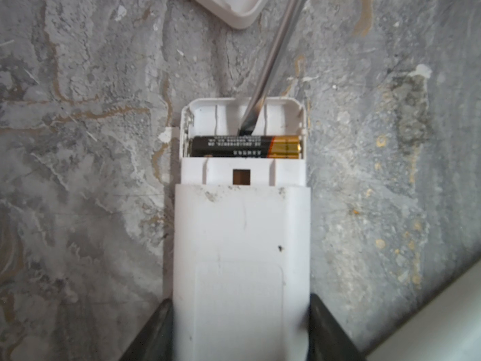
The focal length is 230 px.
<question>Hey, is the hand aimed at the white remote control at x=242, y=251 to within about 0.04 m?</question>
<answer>Yes</answer>
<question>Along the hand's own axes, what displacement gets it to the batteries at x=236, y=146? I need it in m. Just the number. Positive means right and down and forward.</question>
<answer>(+0.001, -0.057, +0.025)</answer>
